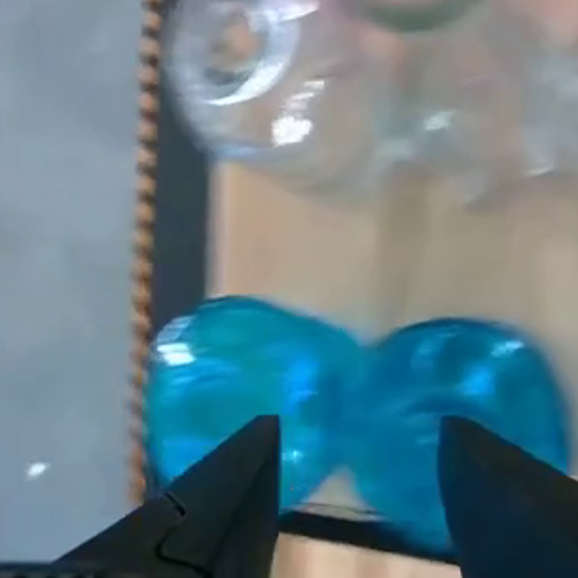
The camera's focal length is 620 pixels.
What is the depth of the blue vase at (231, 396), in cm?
18.4
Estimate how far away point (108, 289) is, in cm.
149.4
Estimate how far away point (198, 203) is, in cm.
29.5
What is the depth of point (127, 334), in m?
1.477
